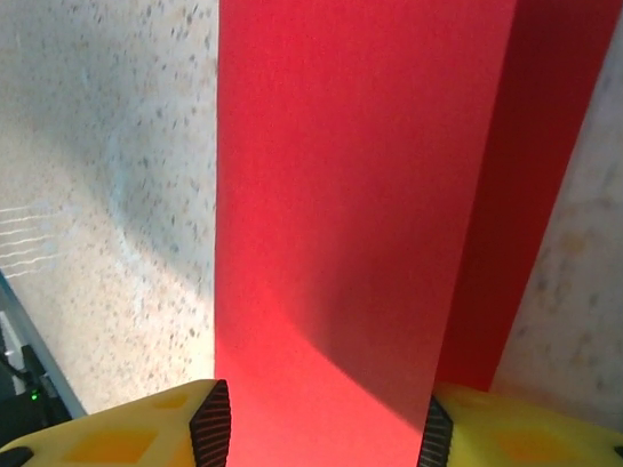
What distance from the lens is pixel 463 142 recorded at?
0.07 m

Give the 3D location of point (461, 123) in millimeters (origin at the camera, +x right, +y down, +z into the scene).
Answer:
(23, -17, 68)

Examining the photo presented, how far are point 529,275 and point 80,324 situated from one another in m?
0.34

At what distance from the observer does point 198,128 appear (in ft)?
0.50

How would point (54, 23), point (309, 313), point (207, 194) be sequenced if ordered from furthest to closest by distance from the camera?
point (54, 23)
point (207, 194)
point (309, 313)

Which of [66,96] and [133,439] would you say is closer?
[133,439]

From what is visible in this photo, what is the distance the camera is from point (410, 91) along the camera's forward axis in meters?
0.07

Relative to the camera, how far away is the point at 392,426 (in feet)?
0.31

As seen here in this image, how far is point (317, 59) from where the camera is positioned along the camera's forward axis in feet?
0.29

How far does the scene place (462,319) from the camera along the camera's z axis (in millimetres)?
86

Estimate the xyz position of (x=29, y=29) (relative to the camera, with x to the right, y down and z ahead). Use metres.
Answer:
(-0.174, -0.126, 0.274)

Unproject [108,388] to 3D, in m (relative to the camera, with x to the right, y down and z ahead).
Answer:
(-0.144, 0.110, 0.314)

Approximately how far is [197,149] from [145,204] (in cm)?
5.7

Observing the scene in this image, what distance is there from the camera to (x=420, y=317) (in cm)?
8.2

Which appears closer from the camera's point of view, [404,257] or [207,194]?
[404,257]

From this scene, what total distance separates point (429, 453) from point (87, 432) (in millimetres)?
57

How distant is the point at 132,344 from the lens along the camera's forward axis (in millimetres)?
252

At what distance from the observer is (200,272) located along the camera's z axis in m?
0.17

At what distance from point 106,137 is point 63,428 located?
17.7cm

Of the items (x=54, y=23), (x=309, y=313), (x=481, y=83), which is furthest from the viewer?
(x=54, y=23)

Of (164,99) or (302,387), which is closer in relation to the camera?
(302,387)

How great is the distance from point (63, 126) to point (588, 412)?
28.5cm

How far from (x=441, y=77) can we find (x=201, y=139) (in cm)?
10.0
